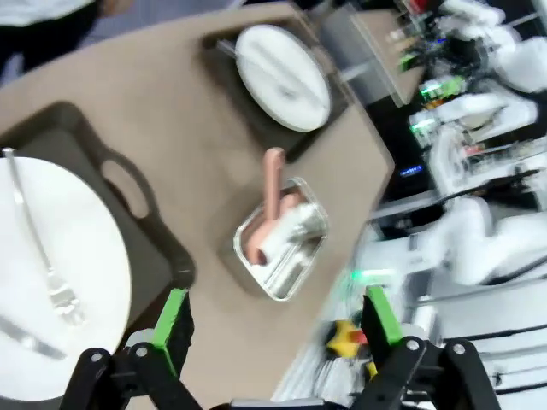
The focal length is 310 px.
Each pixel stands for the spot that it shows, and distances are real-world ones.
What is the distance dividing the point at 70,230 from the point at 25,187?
71 millimetres

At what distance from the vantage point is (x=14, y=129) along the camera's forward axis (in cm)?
24.8

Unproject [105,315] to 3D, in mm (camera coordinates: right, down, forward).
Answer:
(-179, 114, 288)

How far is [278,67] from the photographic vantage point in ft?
2.091

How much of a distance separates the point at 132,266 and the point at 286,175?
0.327 metres

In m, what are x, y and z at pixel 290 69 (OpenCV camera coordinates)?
(0.041, -0.322, 0.666)

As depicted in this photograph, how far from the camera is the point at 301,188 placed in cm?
50.8

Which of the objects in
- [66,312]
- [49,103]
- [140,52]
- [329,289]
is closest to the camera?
[66,312]

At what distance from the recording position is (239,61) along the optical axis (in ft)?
1.818

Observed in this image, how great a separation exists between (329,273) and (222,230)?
0.253m

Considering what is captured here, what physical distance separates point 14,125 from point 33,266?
0.511 feet

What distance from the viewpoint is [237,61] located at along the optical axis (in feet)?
1.811

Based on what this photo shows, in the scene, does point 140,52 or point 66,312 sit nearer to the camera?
point 66,312

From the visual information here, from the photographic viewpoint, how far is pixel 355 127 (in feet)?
2.677

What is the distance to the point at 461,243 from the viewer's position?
2.316 feet

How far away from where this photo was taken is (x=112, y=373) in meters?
0.084

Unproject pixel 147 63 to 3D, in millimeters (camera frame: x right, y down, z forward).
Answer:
(-193, -226, 418)

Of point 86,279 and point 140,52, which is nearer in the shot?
point 86,279

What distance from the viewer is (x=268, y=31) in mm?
630

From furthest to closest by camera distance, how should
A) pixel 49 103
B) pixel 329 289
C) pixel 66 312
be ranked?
pixel 329 289 > pixel 49 103 > pixel 66 312

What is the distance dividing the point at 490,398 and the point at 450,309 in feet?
5.993

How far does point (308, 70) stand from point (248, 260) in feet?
1.699

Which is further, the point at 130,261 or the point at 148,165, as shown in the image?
the point at 148,165
